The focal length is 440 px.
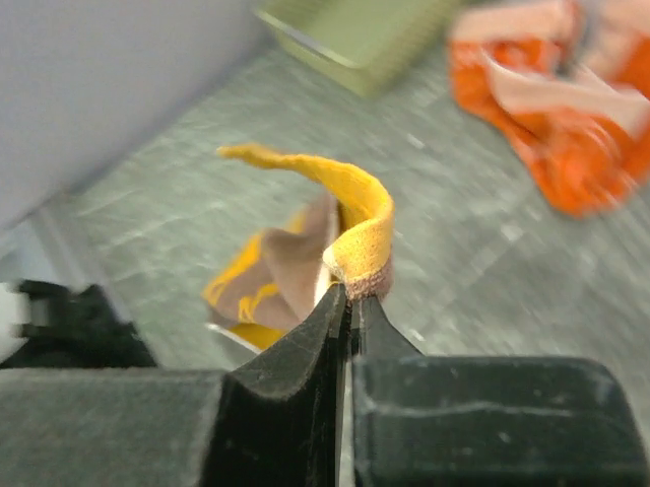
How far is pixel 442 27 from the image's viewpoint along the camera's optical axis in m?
0.650

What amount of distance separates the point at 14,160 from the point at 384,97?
0.523 m

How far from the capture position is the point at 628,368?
40.9cm

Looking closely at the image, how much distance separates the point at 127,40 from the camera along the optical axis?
624 mm

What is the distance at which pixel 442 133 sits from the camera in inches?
22.70

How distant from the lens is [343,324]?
0.359 ft

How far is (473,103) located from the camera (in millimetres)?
564

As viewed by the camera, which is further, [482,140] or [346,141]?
[346,141]

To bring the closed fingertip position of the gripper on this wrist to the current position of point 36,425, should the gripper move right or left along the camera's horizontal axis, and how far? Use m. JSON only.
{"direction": "left", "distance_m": 0.031}

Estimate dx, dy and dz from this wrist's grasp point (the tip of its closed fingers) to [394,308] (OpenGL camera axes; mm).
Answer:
(70, -57, -351)

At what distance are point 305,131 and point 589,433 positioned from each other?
0.637 meters

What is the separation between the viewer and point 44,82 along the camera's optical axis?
1.979ft

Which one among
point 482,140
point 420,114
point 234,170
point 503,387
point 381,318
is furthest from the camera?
point 234,170

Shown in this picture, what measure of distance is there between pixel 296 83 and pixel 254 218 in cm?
23.2

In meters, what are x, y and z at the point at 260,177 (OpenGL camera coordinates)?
(-0.088, 0.093, -0.628)

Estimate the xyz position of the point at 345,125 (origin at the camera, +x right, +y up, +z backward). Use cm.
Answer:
(3.1, 16.8, -62.5)

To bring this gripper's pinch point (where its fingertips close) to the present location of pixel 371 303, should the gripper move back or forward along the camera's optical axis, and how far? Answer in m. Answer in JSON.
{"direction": "back", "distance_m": 0.030}

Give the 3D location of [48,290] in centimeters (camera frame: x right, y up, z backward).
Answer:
(-28.2, -4.8, -48.0)

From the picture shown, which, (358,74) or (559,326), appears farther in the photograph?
(358,74)

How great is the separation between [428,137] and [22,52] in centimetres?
50.9

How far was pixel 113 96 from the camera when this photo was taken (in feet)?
2.187

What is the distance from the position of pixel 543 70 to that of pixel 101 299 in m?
0.636

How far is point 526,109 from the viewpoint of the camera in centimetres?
50.3

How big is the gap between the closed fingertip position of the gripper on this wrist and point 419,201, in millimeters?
418

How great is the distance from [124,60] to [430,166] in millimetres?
450

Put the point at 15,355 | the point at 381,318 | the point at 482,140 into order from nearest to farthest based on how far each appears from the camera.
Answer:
the point at 381,318 < the point at 15,355 < the point at 482,140

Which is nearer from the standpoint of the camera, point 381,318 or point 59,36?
point 381,318
